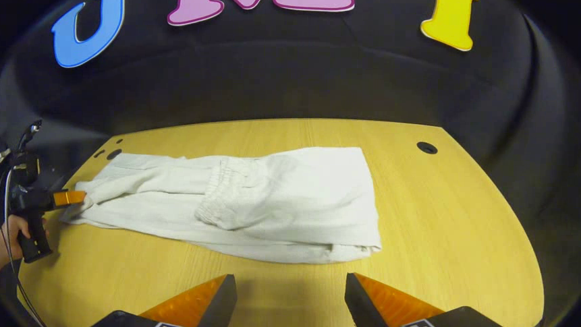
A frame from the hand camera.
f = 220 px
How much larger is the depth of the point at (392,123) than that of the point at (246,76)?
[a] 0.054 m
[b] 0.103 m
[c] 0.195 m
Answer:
b
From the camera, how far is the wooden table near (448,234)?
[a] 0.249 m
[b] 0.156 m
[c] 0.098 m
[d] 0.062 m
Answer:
a
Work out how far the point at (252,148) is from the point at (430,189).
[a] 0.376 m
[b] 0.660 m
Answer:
a
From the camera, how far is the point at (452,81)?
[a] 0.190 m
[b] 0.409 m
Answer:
b
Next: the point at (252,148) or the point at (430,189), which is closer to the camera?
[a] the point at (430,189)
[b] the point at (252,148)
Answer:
a
